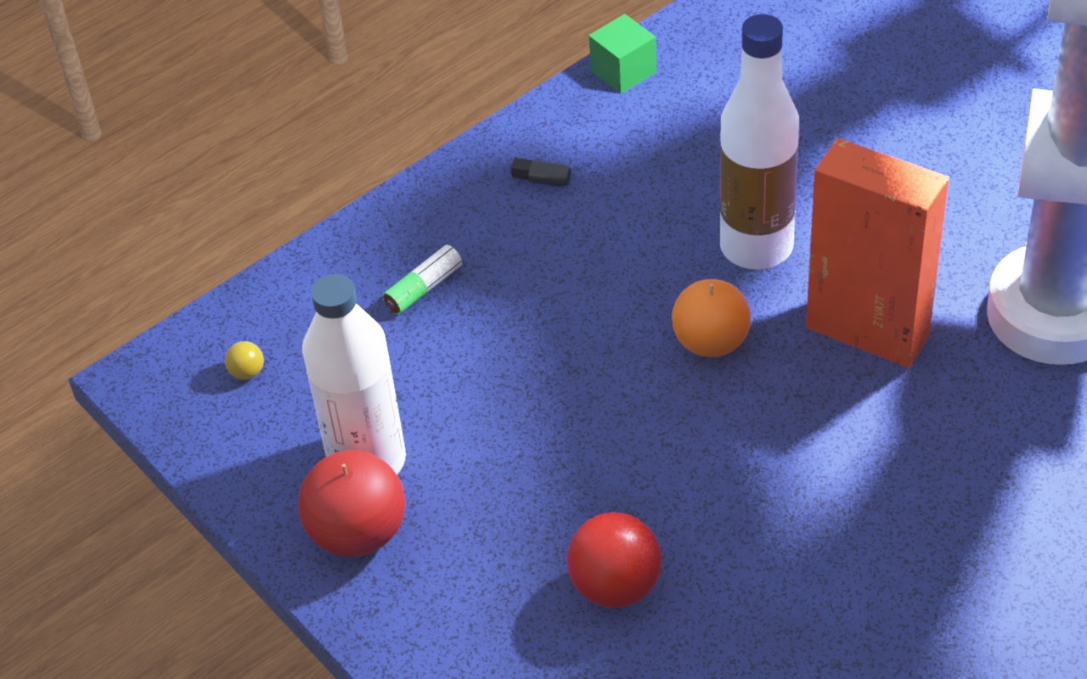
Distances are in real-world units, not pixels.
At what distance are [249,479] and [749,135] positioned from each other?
46.0 cm

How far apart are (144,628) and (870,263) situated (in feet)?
4.09

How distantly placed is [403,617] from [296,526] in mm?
118

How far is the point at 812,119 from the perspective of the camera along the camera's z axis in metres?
1.81

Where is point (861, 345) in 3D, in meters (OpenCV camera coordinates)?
(0.247, 0.004, 1.633)

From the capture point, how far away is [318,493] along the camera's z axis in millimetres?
1496

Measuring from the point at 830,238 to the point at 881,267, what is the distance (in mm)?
43

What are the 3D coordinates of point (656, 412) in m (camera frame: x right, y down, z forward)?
(0.086, 0.056, 1.609)

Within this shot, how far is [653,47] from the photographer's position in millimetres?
1833

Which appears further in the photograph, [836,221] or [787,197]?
[787,197]

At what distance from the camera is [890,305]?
5.189 feet

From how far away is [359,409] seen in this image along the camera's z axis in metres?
1.51

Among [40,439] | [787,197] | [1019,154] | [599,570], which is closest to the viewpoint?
[599,570]

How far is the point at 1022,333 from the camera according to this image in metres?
1.60

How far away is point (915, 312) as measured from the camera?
5.162 ft

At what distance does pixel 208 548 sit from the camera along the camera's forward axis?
2.57m

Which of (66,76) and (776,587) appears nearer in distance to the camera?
(776,587)

